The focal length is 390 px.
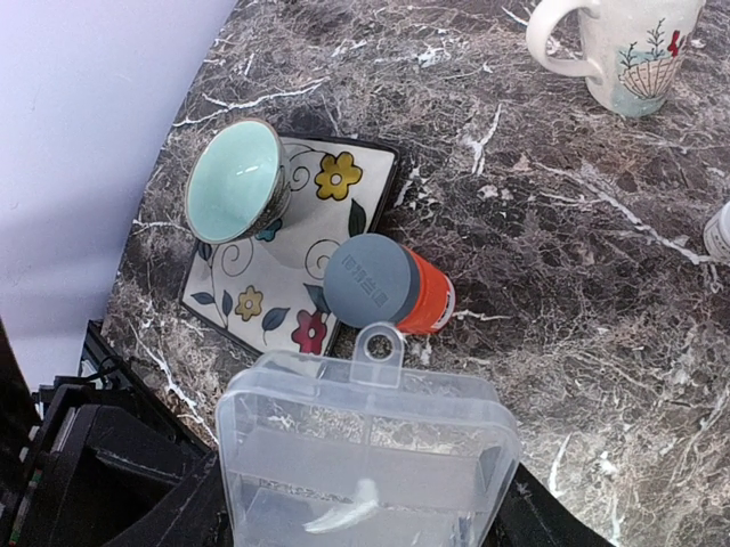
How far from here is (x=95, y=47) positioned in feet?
1.388

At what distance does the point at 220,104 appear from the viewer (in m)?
0.481

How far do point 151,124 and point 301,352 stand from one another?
0.474 meters

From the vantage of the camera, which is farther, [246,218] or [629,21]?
[246,218]

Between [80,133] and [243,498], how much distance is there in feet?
1.951

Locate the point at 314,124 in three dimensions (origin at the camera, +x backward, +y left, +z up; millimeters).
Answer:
(-389, 42, 157)

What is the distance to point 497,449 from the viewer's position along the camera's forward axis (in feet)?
0.229

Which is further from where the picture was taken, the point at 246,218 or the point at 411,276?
the point at 246,218

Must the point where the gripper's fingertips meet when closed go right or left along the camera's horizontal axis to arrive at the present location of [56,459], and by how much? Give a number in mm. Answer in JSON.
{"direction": "left", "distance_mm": 100}

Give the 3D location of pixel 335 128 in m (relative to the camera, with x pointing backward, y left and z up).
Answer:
(-0.374, 0.019, 0.147)

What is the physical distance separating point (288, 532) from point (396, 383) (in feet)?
0.148

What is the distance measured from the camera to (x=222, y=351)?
39.2cm

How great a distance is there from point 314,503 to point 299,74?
1.472ft

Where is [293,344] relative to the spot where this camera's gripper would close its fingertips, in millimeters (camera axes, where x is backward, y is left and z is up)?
(-240, 53, -9)

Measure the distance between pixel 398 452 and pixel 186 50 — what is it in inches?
27.41

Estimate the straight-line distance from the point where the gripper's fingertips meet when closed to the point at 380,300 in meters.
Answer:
0.114

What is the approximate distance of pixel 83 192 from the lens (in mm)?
489

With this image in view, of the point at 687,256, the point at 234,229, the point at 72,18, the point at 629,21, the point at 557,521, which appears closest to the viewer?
the point at 557,521

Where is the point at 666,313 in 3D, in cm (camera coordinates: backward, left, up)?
(-21.1, -21.6, -2.7)

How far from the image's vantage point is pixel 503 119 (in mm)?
293

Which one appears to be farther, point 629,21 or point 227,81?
point 227,81

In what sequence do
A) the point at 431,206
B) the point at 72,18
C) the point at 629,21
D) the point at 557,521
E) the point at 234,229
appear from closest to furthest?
1. the point at 557,521
2. the point at 629,21
3. the point at 431,206
4. the point at 234,229
5. the point at 72,18

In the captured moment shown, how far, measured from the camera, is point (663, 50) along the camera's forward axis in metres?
0.157

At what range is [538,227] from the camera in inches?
10.50

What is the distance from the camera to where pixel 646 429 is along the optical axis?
203 millimetres

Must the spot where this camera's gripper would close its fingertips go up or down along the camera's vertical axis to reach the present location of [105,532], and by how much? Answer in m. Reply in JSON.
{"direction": "down", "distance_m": 0.038}
